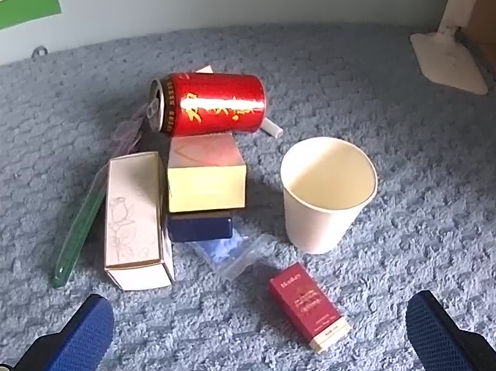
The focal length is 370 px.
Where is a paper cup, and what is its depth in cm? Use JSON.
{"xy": [326, 196], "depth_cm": 33.4}
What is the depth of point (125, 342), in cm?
29.1
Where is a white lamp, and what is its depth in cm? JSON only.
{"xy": [451, 63], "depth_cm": 55.3}
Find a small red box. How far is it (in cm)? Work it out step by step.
Pixel: (309, 307)
Endpoints: (290, 321), (325, 295)
Span in pixels = √((325 - 290)² + (321 - 295)²) = 44 px
Actual span ≈ 3.6 cm
Distance from the camera = focal length × actual span / span in pixels = 370 × 3.6 / 44 = 30.3 cm
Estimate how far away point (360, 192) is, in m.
0.302
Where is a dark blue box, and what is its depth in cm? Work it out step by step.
Pixel: (201, 226)
Endpoints: (168, 228), (232, 224)
Span in pixels = √((232 - 168)² + (228 - 224)²) = 64 px
Actual span ≈ 5.4 cm
Distance from the camera = focal length × actual span / span in pixels = 370 × 5.4 / 64 = 31.2 cm
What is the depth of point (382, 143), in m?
0.436
